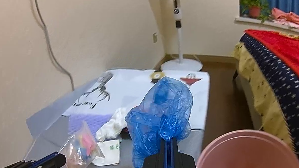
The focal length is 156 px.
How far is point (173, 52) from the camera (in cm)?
160.6
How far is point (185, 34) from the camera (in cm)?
144.6
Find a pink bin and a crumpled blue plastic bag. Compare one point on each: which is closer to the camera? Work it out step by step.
Pink bin: at (251, 167), depth ≈ 36.4 cm
Crumpled blue plastic bag: at (161, 113), depth ≈ 13.6 cm
Comparison: 13.6 < 36.4
Closer to the camera: crumpled blue plastic bag
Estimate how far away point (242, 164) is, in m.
0.374
